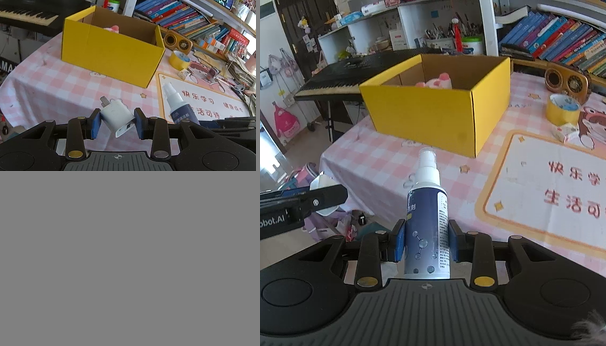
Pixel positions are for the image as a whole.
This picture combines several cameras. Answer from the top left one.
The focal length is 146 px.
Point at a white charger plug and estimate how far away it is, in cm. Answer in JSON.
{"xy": [116, 116], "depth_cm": 13.4}
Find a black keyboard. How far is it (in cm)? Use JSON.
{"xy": [13, 7], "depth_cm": 56.7}
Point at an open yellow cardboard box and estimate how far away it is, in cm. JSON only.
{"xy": [112, 52], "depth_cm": 32.8}
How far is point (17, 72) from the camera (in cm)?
28.8
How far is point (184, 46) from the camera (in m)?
0.603
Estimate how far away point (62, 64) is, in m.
0.356
